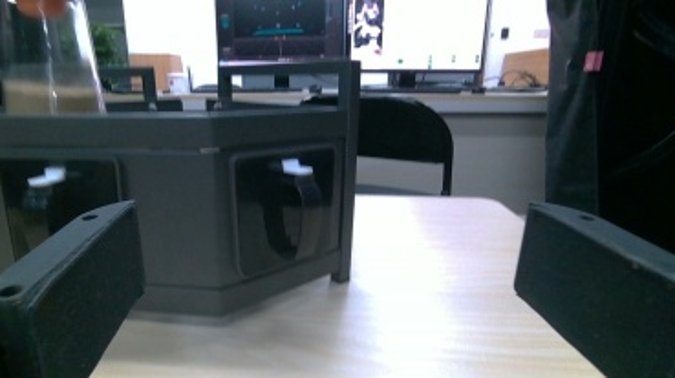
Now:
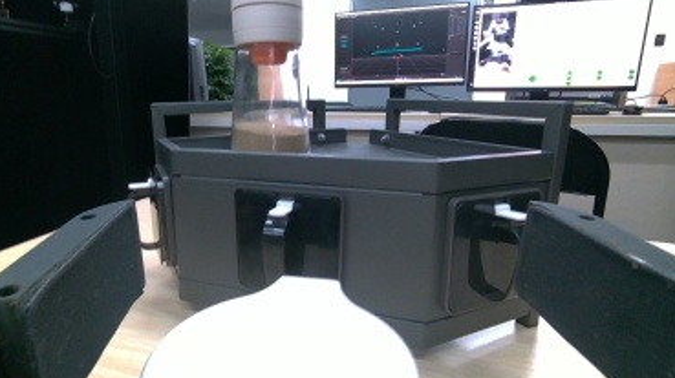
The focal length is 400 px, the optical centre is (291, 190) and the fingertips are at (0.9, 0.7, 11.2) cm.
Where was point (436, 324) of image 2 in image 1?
[232, 289]
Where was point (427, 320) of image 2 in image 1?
[220, 286]
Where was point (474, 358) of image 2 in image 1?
[279, 319]
